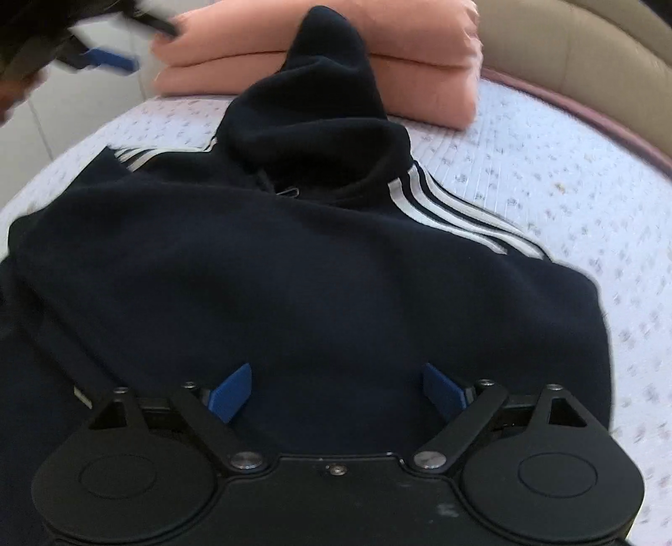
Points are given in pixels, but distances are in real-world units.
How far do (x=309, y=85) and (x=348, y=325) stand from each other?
28.3cm

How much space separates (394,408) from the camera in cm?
12.5

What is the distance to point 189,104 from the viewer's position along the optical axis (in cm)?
49.1

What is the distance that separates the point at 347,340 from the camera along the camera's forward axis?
0.453 ft

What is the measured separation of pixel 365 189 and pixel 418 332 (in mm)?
157

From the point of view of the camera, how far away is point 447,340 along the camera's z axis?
0.460 feet

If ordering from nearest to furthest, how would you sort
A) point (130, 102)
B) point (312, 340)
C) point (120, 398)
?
point (120, 398)
point (312, 340)
point (130, 102)

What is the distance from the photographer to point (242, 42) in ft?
1.31

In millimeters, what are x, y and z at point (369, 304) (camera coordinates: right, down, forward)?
(14, 7, 148)

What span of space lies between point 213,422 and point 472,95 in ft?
1.65

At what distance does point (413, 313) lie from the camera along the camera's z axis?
14.7 centimetres

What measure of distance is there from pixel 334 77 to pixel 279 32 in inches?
9.14

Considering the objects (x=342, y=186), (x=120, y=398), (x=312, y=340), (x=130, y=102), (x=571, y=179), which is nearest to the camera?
(x=120, y=398)

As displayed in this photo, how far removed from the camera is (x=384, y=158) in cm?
25.8

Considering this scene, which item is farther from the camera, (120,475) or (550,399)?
(550,399)

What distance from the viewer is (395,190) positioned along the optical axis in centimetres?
26.7

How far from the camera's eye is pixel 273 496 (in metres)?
0.04

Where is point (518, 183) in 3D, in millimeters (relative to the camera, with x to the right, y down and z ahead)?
(224, -133, 328)

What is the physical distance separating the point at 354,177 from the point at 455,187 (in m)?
0.12

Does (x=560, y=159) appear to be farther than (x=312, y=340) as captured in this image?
Yes

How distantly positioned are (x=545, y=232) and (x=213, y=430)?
1.098ft

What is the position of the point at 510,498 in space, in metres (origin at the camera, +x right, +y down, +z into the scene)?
(0.030, 0.037, 0.040)

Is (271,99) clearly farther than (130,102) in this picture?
No
